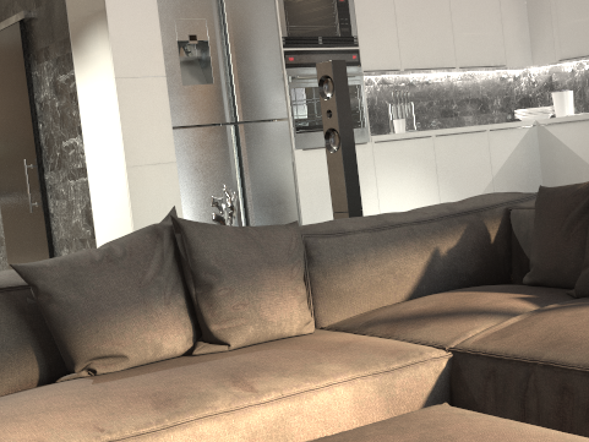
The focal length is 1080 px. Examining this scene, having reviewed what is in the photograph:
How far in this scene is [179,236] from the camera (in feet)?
9.93

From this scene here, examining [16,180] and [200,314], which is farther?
[16,180]

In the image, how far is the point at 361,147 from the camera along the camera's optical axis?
7.47 metres

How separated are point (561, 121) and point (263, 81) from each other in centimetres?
275

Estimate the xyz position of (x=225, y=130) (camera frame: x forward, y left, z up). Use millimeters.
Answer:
(6780, 412, 560)

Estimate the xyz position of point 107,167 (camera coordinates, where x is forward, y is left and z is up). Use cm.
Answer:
(661, 109, 32)

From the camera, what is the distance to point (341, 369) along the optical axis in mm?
2661

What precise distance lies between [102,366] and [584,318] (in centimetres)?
123

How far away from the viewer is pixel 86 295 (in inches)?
114

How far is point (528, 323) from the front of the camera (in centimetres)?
275

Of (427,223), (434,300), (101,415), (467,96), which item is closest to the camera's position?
(101,415)

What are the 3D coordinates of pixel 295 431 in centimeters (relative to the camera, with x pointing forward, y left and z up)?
(253, -1, -49)

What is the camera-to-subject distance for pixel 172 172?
21.5 feet

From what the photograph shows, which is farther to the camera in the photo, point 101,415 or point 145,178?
point 145,178

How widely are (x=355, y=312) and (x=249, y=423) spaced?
1018 mm

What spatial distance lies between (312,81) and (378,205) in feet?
3.29

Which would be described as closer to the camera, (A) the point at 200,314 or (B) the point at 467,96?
(A) the point at 200,314

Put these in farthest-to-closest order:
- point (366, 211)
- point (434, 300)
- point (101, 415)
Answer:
1. point (366, 211)
2. point (434, 300)
3. point (101, 415)

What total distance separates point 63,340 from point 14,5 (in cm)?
533

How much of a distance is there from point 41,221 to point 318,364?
17.4 feet

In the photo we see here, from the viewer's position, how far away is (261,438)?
2.49m

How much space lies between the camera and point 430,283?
11.6 feet

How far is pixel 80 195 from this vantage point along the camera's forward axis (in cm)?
706
